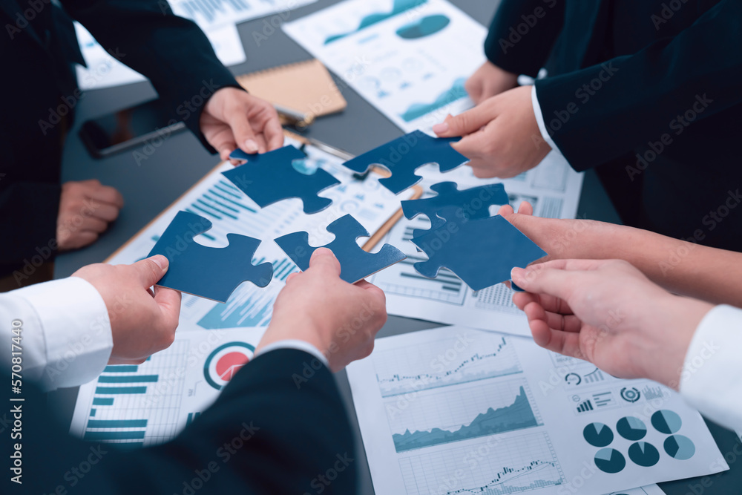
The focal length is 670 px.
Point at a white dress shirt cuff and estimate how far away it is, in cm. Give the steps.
Position in the image: (67, 332)
Edges: (60, 280), (73, 385)
Span in pixels = √((73 − 60)² + (385 − 280)²) = 106 px
Real span ≈ 7.8 cm
Depth = focal length × real span ÷ span in pixels = 670 × 7.8 ÷ 106 = 49.3 cm
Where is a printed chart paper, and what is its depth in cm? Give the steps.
Position in the image: (447, 286)
Edges: (397, 315), (569, 166)
Span in pixels = √((569 − 397)² + (315 − 166)²) = 228 px
Real span ≈ 21.9 cm
Depth = focal length × real span ÷ span in pixels = 670 × 21.9 ÷ 228 = 64.4 cm
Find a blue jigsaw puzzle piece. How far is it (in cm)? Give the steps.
Position in the image: (342, 250)
Edges: (275, 240), (403, 259)
Span in pixels = √((403 − 275)² + (259 − 240)²) = 129 px
Real span ≈ 11.1 cm
Depth = focal length × real span ÷ span in pixels = 670 × 11.1 ÷ 129 = 57.7 cm
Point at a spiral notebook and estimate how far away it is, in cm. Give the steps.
Position in the image: (297, 87)
Edges: (237, 78), (346, 102)
Span in pixels = √((346 − 237)² + (102 − 78)²) = 112 px
Real span ≈ 13.7 cm
Depth = focal length × real span ÷ span in pixels = 670 × 13.7 ÷ 112 = 82.0 cm
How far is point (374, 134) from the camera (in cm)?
78.5
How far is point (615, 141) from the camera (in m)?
0.622
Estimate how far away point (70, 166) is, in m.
0.751
